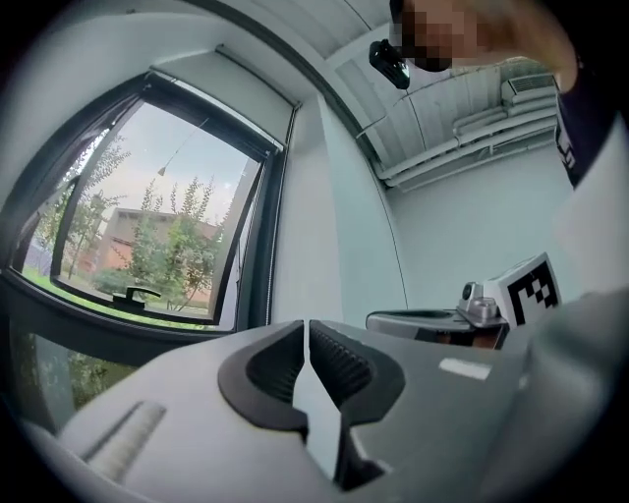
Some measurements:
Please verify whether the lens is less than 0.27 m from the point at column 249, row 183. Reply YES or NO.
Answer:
NO.
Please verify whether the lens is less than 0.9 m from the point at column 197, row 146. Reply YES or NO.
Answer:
YES.
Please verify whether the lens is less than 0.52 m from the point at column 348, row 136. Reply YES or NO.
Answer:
NO.
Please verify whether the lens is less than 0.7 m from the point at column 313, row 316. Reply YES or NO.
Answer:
YES.
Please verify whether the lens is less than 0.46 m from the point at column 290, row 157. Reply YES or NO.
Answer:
NO.
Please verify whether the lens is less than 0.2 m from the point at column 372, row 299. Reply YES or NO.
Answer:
NO.
